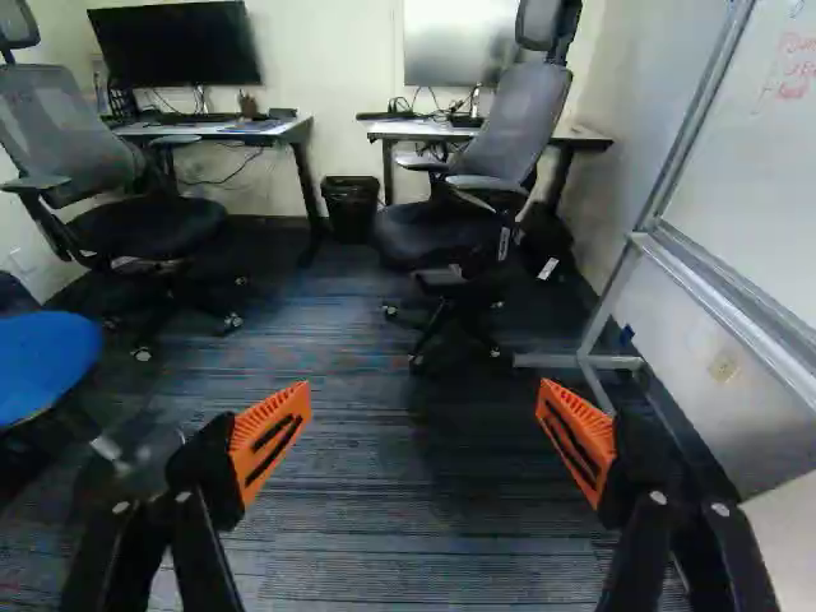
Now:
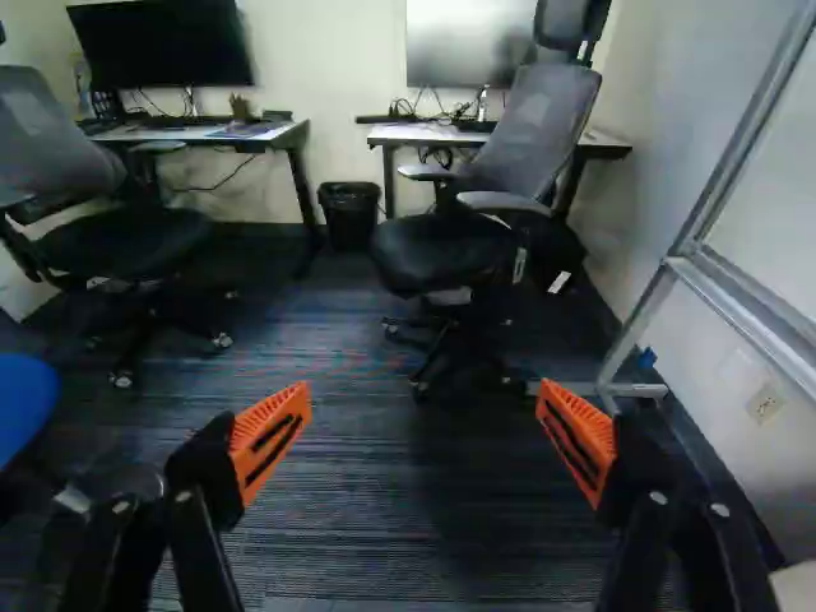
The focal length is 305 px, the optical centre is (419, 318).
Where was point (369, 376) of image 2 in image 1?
[369, 352]
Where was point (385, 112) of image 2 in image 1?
[385, 110]
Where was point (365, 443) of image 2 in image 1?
[366, 410]
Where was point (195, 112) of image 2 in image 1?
[206, 110]
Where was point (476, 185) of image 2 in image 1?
[465, 172]
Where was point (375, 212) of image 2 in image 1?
[374, 204]
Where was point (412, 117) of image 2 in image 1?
[410, 114]
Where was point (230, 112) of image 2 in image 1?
[238, 110]
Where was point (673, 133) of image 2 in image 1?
[649, 126]
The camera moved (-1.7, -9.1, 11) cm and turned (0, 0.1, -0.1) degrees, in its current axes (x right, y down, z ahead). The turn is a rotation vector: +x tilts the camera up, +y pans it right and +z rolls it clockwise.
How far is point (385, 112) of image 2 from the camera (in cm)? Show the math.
In image 1: (385, 110)
Lens distortion: small
Corrected for the turn = (385, 110) rotated by (0, -0.1, 0.1) degrees = (385, 110)
Disparity in y = 110 - 112 = -2 px, too small to triangulate
Depth ≈ 174.1 cm
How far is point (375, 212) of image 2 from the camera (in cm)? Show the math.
In image 1: (374, 204)
Lens distortion: small
Corrected for the turn = (374, 204) rotated by (0, -0.1, 0.1) degrees = (374, 204)
Disparity in y = 204 - 212 = -8 px, too small to triangulate
Depth ≈ 200.3 cm
